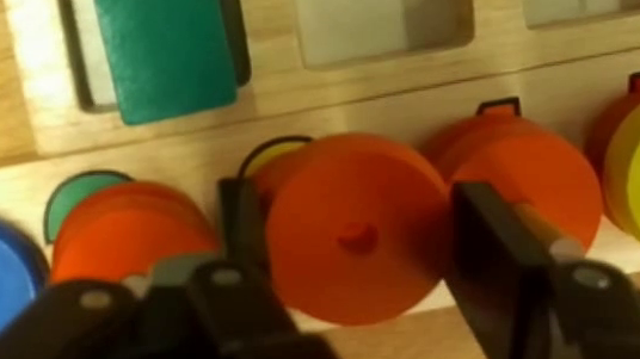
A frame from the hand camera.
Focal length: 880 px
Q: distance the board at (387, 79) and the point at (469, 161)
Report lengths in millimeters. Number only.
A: 28
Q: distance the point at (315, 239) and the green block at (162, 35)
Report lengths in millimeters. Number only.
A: 49
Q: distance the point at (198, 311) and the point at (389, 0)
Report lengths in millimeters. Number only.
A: 112
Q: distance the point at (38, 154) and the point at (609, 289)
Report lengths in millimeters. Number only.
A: 132
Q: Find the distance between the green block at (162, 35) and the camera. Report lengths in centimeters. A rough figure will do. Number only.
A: 17
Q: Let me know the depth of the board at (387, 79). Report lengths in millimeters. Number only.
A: 201
